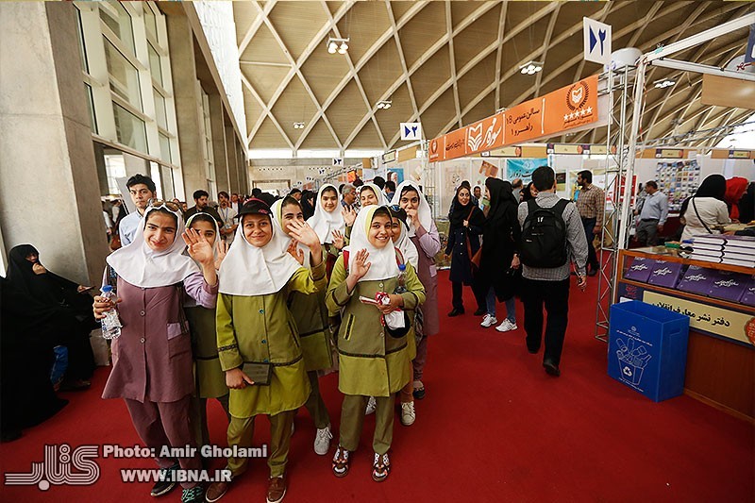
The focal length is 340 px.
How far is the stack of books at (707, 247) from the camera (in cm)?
276.2
